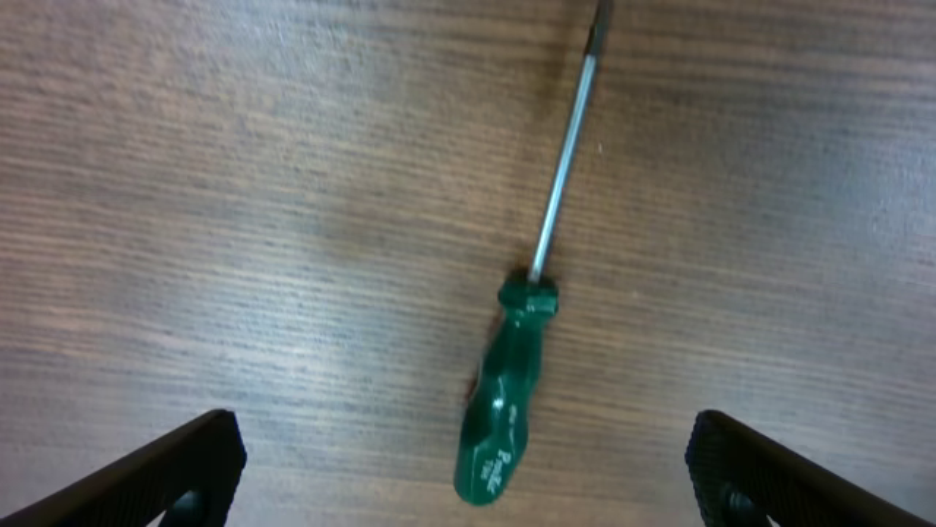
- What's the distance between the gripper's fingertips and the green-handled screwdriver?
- 0.04 metres
